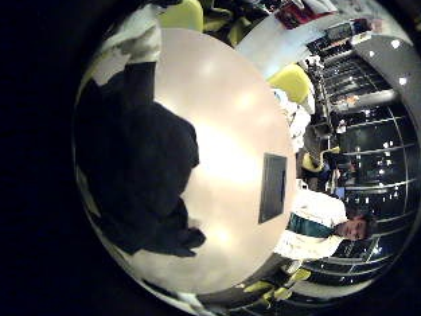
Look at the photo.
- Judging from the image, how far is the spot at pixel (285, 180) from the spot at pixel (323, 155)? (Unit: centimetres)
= 212.3
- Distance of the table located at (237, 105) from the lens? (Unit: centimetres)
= 24.2
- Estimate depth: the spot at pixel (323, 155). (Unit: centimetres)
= 118.0
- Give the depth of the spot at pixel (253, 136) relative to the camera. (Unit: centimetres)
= 26.1
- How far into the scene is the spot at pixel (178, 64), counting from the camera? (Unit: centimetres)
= 18.9
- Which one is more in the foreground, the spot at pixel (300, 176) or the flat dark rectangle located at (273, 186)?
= flat dark rectangle located at (273, 186)
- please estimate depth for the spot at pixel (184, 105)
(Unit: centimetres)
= 20.5
